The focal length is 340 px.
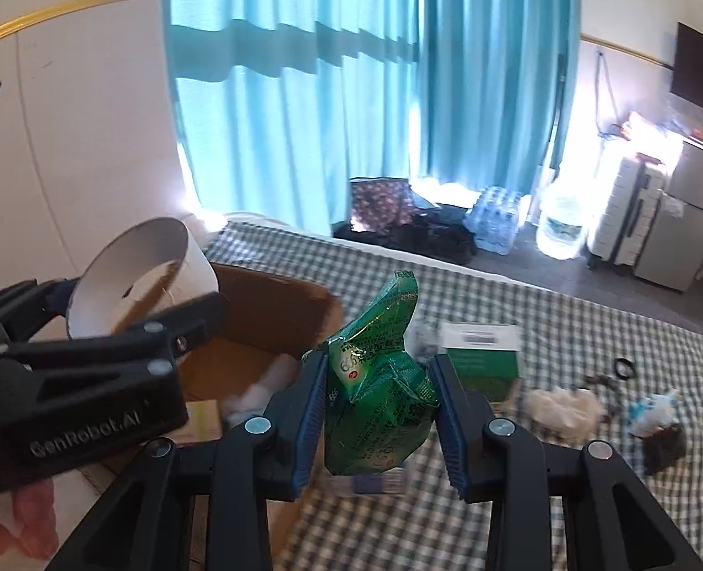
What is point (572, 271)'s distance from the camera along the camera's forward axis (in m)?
1.422

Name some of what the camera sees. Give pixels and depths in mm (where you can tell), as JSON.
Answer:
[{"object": "black ring", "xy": [623, 368]}, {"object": "crumpled green foil packet", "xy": [380, 400], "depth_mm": 98}, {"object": "crumpled white tissue", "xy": [564, 408], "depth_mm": 301}]

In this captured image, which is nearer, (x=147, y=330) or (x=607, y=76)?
(x=147, y=330)

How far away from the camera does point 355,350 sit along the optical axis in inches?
4.57

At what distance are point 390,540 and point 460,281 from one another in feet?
1.204

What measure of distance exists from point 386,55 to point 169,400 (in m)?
1.753

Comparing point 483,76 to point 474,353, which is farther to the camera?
point 483,76

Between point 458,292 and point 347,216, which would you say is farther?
point 347,216

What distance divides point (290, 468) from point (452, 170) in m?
2.197

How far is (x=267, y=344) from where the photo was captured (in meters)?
0.423

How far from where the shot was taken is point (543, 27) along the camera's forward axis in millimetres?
1190

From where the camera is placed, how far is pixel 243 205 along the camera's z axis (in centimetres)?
104.1

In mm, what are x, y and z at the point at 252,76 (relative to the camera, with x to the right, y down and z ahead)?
(-305, -609, 838)

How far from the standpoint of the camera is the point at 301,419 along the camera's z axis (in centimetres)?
8.1

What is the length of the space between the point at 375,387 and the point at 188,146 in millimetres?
858

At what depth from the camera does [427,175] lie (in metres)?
2.089

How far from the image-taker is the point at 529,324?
430 millimetres

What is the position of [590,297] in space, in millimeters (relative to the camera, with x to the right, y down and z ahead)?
(1091, 65, 1280)
